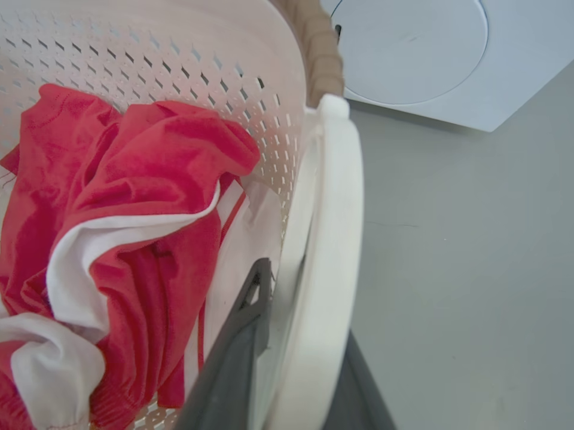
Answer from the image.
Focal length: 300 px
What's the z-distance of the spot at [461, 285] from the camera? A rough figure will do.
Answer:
It's roughly 0.26 meters from the lens.
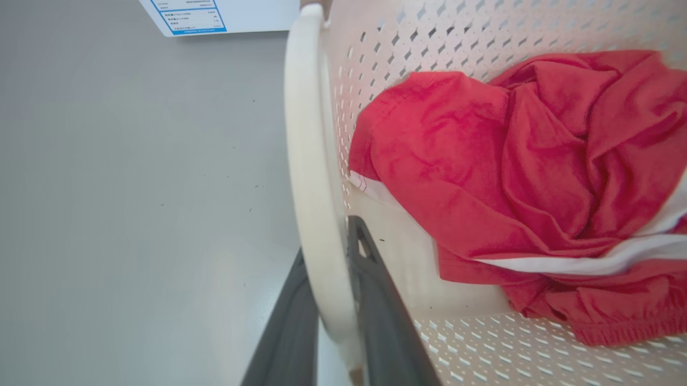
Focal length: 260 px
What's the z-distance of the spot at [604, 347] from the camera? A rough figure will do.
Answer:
It's roughly 0.15 meters from the lens.
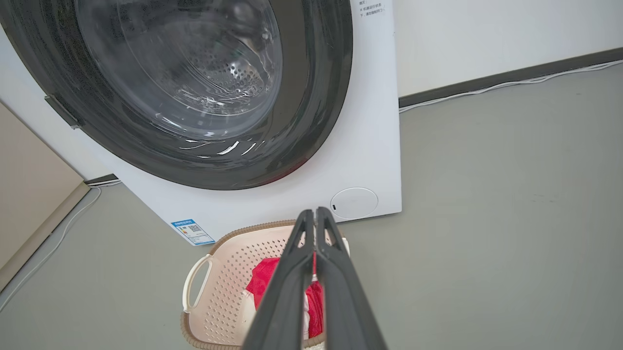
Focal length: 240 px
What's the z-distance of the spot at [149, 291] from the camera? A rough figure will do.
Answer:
It's roughly 0.68 meters from the lens.
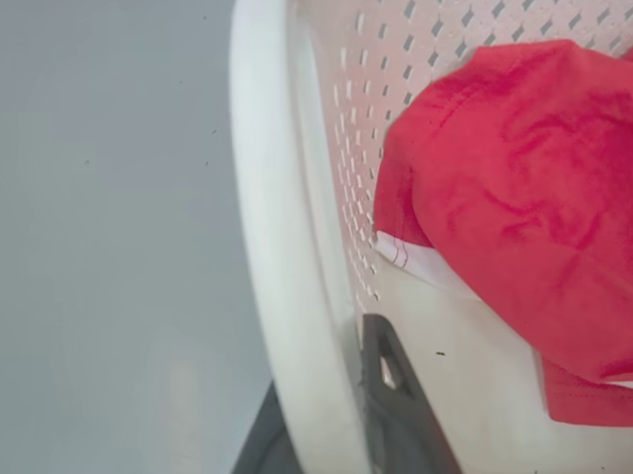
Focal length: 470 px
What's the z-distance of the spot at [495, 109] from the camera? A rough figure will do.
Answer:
It's roughly 0.22 meters from the lens.
